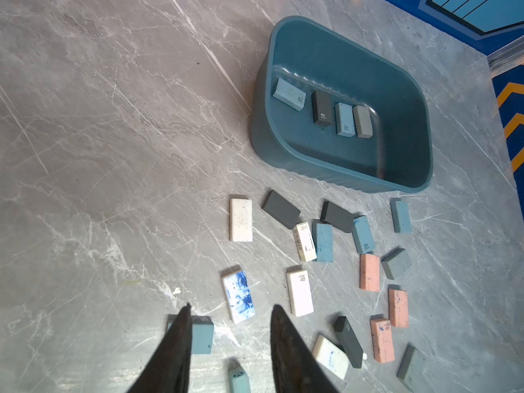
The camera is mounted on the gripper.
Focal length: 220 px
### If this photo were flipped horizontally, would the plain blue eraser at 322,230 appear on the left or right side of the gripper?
Left.

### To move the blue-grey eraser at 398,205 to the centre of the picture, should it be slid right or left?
Left.

